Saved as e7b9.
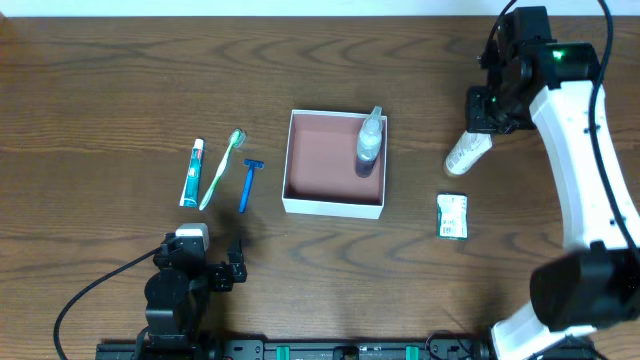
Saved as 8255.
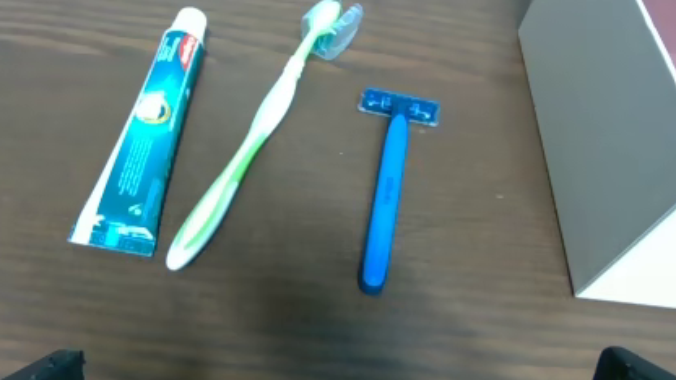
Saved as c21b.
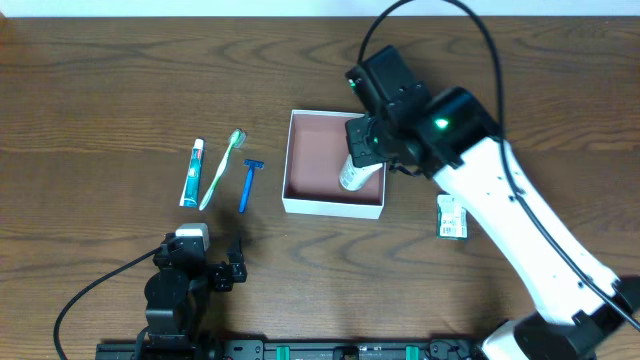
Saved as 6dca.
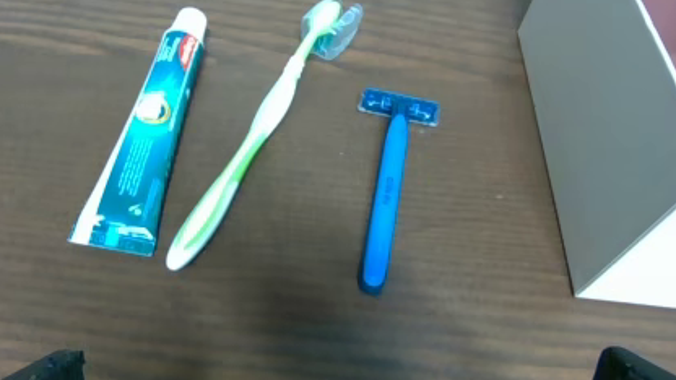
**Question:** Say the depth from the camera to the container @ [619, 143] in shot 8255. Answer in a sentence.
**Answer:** From where the picture was taken, the container @ [619, 143] in shot 8255 is about 21.0 centimeters away.

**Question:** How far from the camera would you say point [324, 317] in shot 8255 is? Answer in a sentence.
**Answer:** The camera is separated from point [324, 317] in shot 8255 by 21.5 centimeters.

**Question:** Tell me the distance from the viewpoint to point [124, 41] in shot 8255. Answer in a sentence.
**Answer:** From where the picture was taken, point [124, 41] in shot 8255 is about 29.8 centimeters away.

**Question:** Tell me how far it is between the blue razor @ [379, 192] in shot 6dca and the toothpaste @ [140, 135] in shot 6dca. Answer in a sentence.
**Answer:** A string stretched from the blue razor @ [379, 192] in shot 6dca to the toothpaste @ [140, 135] in shot 6dca would measure 11.2 centimeters.

